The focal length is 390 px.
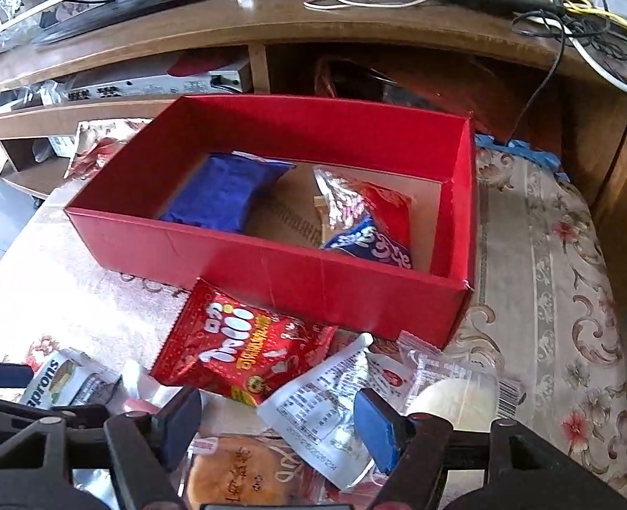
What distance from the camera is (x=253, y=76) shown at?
412 millimetres

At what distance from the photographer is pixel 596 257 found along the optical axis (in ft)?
0.90

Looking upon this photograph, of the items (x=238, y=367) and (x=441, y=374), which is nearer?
(x=441, y=374)

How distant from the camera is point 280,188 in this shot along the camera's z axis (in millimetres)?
350

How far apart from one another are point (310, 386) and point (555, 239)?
24.3 cm

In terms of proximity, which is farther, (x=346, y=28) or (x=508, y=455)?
(x=346, y=28)

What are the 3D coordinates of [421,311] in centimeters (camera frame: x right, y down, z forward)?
(5.9, 3.0, 21.0)

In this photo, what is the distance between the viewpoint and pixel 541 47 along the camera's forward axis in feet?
0.94

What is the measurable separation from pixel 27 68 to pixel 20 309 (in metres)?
0.42

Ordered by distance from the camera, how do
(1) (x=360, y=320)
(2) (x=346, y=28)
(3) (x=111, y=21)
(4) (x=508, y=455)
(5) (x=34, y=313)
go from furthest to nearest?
(3) (x=111, y=21) → (2) (x=346, y=28) → (5) (x=34, y=313) → (1) (x=360, y=320) → (4) (x=508, y=455)

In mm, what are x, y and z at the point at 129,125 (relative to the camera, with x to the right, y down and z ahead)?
(-228, -171, 445)

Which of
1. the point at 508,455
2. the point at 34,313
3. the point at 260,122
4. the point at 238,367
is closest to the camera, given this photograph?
the point at 508,455

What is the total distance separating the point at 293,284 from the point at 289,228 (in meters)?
0.09

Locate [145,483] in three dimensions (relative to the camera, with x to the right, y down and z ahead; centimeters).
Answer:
(-3.0, 4.0, 5.7)

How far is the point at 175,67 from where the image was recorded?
44.3 centimetres

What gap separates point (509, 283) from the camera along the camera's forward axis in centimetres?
26.9

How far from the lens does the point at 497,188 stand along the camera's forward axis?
0.34 metres

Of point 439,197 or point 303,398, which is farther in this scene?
point 439,197

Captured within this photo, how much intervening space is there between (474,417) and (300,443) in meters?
0.09

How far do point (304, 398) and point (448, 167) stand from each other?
244 mm

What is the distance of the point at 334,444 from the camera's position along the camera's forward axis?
0.19 meters

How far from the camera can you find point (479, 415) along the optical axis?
169mm

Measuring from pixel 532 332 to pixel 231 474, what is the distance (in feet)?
0.70
